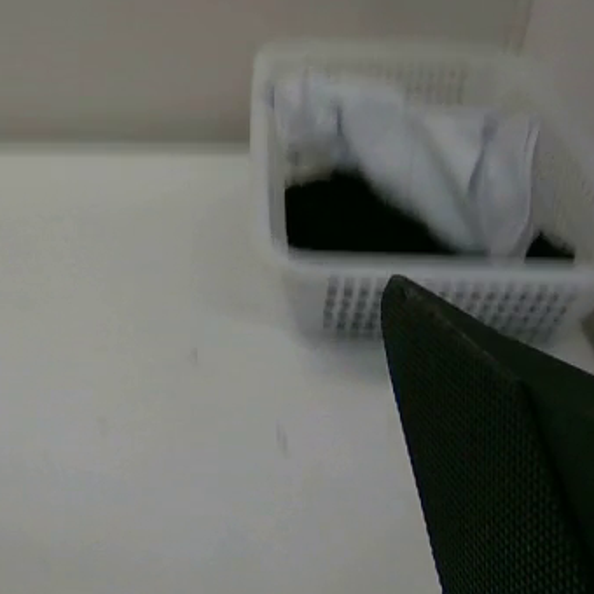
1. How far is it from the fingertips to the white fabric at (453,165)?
44.2 cm
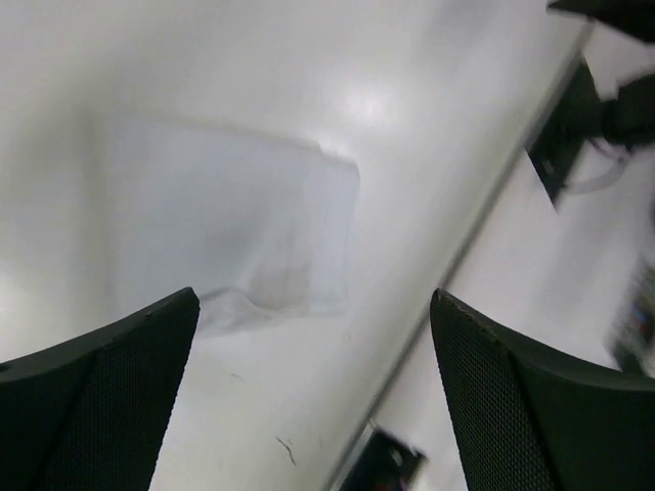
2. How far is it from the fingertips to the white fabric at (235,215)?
20.1 cm
